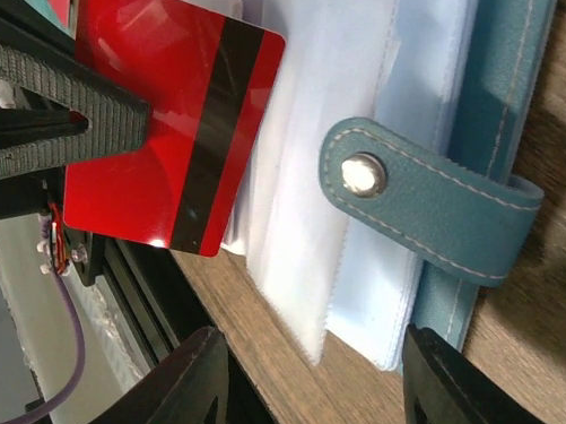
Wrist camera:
### distance from camera to the spot at pixel column 455, row 201? In cm, please. Leave out the unit.
8.1

### From the camera's point of view, is the spot at pixel column 493, row 343 or the spot at pixel column 261, row 262 farther away?
spot at pixel column 261, row 262

### How far does the camera sit from the spot at pixel column 121, row 247? In cm, please. Leave out the unit.
29.0

### which of the spot at pixel column 324, row 51 and the spot at pixel column 508, row 110 does the camera see from farther away
spot at pixel column 324, row 51

### If I drew a straight line from the spot at pixel column 508, row 110 to the spot at pixel column 261, row 262, how long would it be? In cm, please. Leave out the unit.
8.7

### Does the gap between the lens and the spot at pixel column 36, row 35 exceed 20 cm? (Y/N)
N

